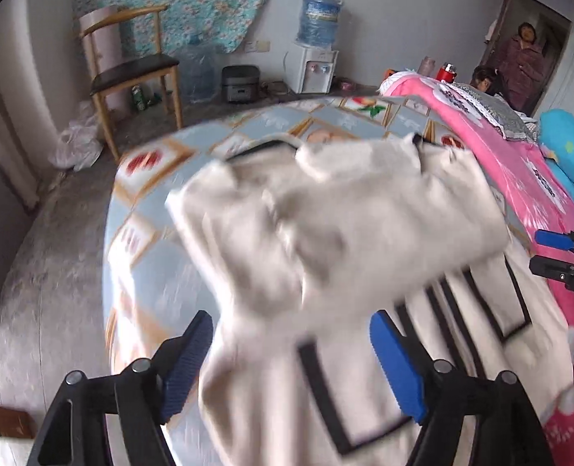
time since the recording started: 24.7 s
Query: Compute the depth of the wooden chair at column 131, row 72 in camera coordinates. Answer in centimeters. Write numbers in words.
Result: seventy-two centimetres
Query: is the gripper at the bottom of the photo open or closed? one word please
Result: open
Query: Is the rice cooker at column 239, row 83 farther from the camera than the large cream garment at column 330, row 229, or is it the other way around?
Result: the rice cooker
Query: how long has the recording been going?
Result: 24.7 s
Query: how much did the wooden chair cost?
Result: can't tell from the photo
Query: Please tell me whether the spot at pixel column 303, row 255 or the spot at pixel column 126, row 162 is farther from the camera.
Result: the spot at pixel column 126, row 162
Query: Of the spot at pixel column 322, row 48 and the fruit-patterned table at column 144, row 238, which has the smaller depth?
Result: the fruit-patterned table at column 144, row 238
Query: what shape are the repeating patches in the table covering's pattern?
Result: they look like diamonds.
